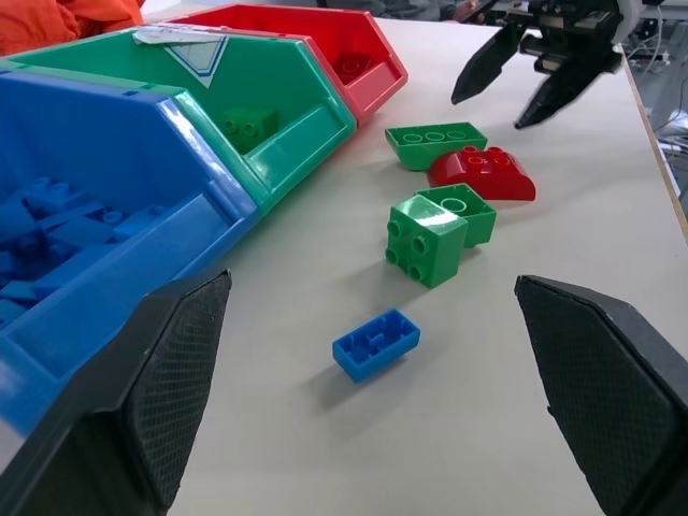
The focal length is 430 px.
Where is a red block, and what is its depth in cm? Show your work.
Location: (492, 172)
Edge pixels: (430, 171), (526, 175)
Size in pixels = sqrt((526 - 430)^2 + (175 - 171)^2) = 96 px
True size: about 5.9 cm
Depth = focal length * true size / size in pixels = 430 * 5.9 / 96 = 26.4 cm
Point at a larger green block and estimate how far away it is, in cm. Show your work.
Location: (426, 233)
Edge pixels: (389, 222), (459, 260)
Size in pixels = sqrt((459 - 389)^2 + (260 - 222)^2) = 80 px
True size: about 3.9 cm
Depth = focal length * true size / size in pixels = 430 * 3.9 / 80 = 21.0 cm
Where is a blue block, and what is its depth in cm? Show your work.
Location: (363, 352)
Edge pixels: (341, 365), (412, 323)
Size in pixels = sqrt((412 - 341)^2 + (365 - 323)^2) = 82 px
True size: about 3.3 cm
Depth = focal length * true size / size in pixels = 430 * 3.3 / 82 = 17.3 cm
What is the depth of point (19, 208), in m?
0.219
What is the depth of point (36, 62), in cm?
24.6
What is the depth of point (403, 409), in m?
0.154
